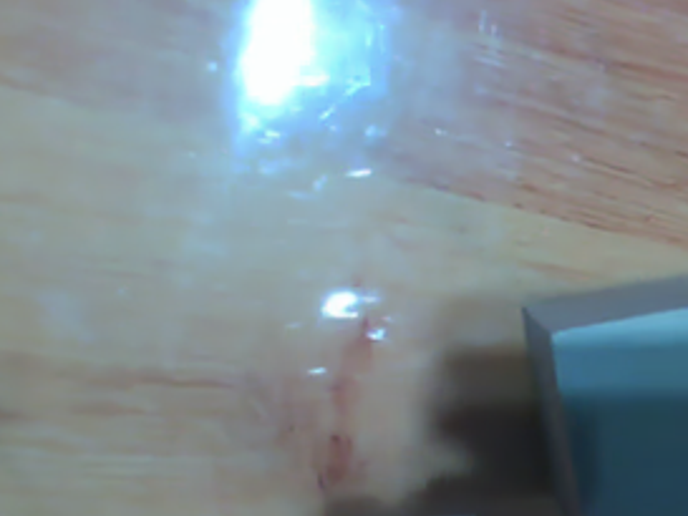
* **the surface at <16, 217> depth beyond the surface at <621, 373>:** 0.065 m.
* **the surface at <51, 127> depth estimate:** 0.325 m.
* **est. distance the surface at <323, 195> to the surface at <16, 217>:** 0.084 m.
* **camera depth of the surface at <336, 436>:** 0.328 m.
* **depth of the surface at <500, 494>:** 0.327 m.
